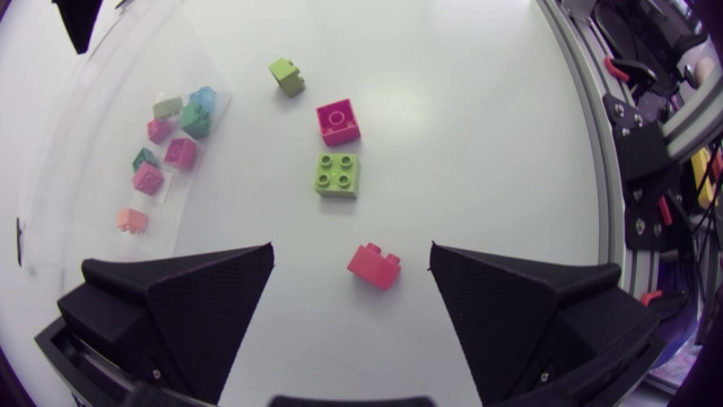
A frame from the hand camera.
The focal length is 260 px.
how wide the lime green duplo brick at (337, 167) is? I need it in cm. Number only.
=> 3.3
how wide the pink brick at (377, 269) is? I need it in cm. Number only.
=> 1.9
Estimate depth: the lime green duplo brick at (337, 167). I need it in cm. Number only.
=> 20.2
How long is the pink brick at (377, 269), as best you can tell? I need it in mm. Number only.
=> 32
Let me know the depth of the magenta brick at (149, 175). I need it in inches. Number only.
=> 7.3
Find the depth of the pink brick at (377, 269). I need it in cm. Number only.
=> 16.1
